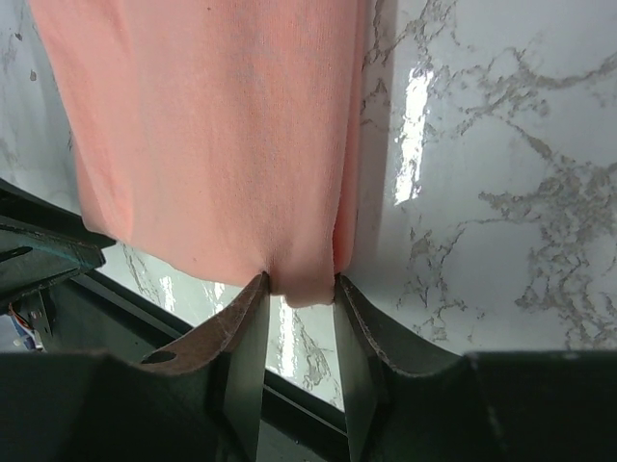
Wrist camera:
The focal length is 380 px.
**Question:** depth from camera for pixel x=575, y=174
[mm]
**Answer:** Close to 96 millimeters.

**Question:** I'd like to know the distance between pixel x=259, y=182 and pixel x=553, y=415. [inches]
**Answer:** I'd say 5.2 inches.

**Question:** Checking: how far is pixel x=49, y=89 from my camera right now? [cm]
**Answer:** 24.8 centimeters or so.

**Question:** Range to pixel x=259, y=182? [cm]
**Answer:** That's 15.1 centimeters.

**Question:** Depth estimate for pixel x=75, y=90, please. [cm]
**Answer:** Around 20.4 centimeters.

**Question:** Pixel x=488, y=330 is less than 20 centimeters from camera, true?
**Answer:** Yep

